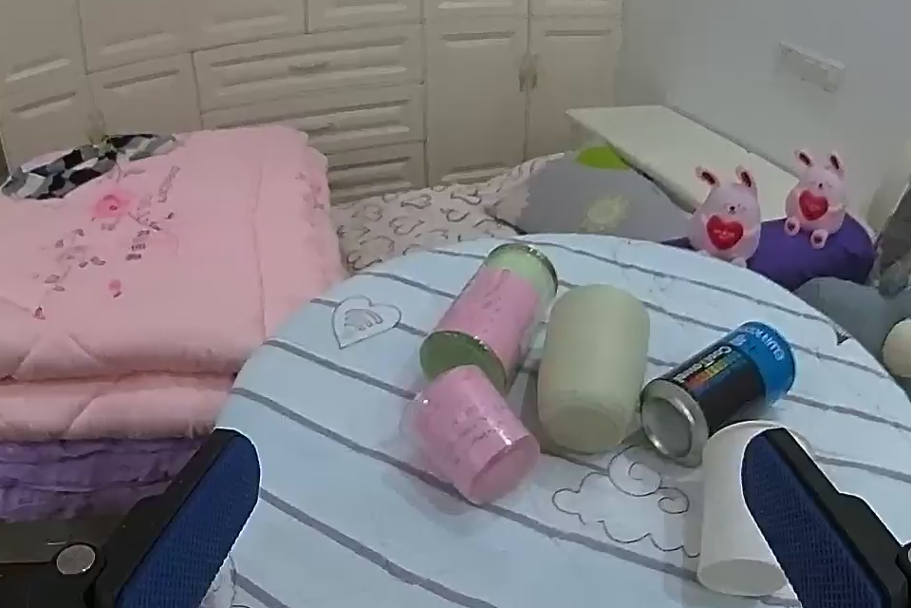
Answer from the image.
Operator: If the image were flipped only top to bottom, which side of the pink cup would the blue can at pixel <749, 367> be on, left or right?
Robot: right
Operator: A vertical partition drawn in the image halfway between the pink cup and the blue can at pixel <749, 367> splits the picture in two. Which part holds the blue can at pixel <749, 367>: right or left?
Robot: right
